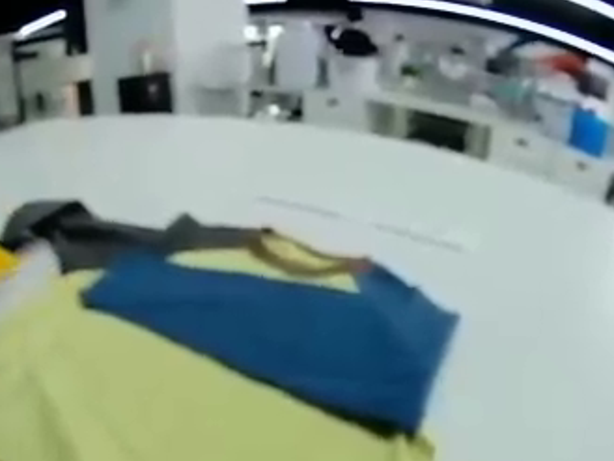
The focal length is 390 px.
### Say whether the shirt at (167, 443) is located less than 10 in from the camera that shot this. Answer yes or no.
yes

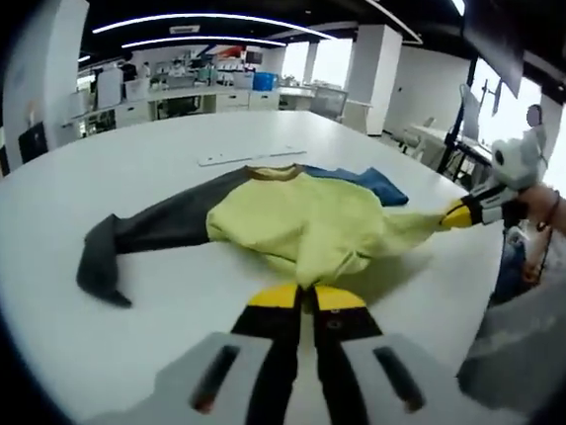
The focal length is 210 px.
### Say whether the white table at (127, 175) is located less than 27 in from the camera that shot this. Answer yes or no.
yes

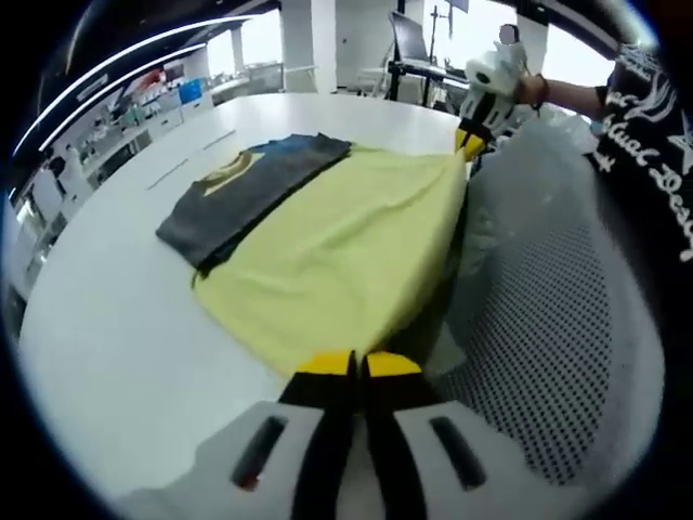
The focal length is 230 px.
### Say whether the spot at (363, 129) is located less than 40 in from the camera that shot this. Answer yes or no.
yes

